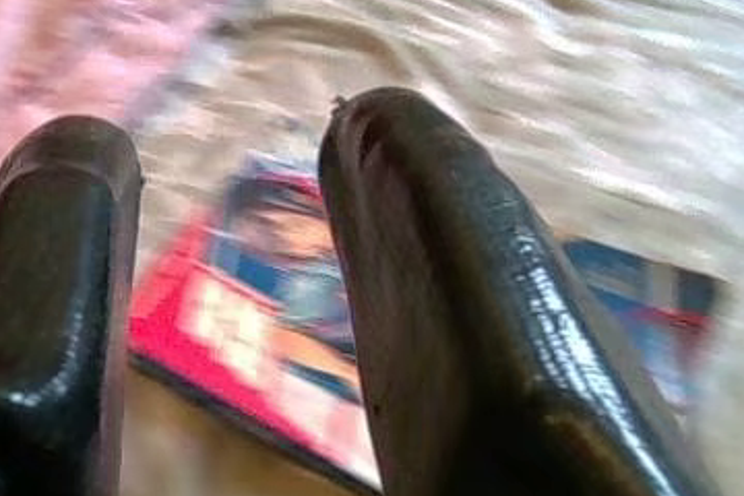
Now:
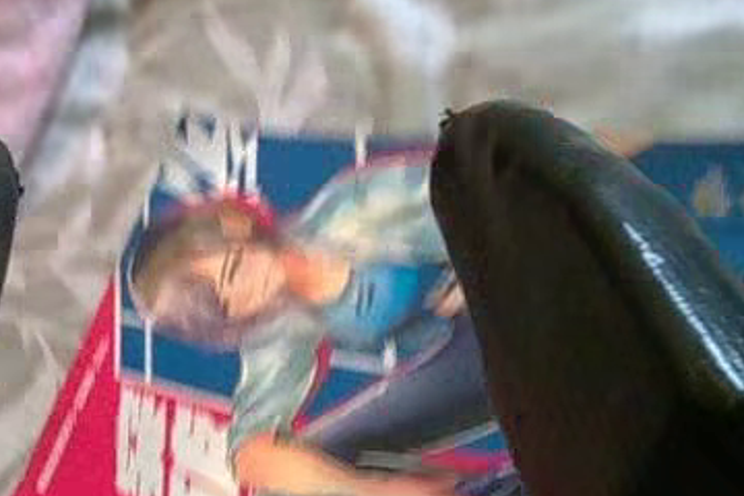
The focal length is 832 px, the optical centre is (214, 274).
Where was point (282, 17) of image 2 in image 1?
[358, 80]
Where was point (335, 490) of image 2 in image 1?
[337, 372]
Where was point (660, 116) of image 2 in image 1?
[582, 230]
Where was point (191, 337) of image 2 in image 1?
[249, 253]
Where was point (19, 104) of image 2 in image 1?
[153, 63]
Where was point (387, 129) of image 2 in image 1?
hidden
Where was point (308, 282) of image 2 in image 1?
hidden
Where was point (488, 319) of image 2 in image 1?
on the gripper
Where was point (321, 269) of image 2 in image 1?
hidden
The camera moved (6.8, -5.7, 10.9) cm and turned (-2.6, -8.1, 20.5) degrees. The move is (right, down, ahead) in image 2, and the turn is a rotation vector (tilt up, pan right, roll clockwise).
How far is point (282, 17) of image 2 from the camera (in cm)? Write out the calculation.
In image 1: (358, 80)
Lens distortion: small
Corrected for the turn = (358, 80) rotated by (2.6, 8.1, -20.5) degrees = (395, -27)
Parallax in x = 395 - 282 = 113 px
Pixels from centre = 395 - 214 = 181 px
Depth = (focal length * move right - pixels from centre * move ahead) / parallax = (832 * 6.8 - 181 * 10.9) / 113 = (5657.6 - 1972.9) / 113 = 3684.7 / 113 = 32.6 cm
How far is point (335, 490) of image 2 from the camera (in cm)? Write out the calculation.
In image 1: (337, 372)
Lens distortion: small
Corrected for the turn = (337, 372) rotated by (2.6, 8.1, -20.5) degrees = (479, 265)
Parallax in y = 265 - 490 = -225 px
Pixels from centre = 265 - 274 = -9 px
Depth = (focal length * move down - pixels from centre * move ahead) / parallax = (832 * (-5.7) - (-9) * 10.9) / (-225) = (-4742.4 - (-98.1)) / (-225) = -4644.3 / (-225) = 20.6 cm
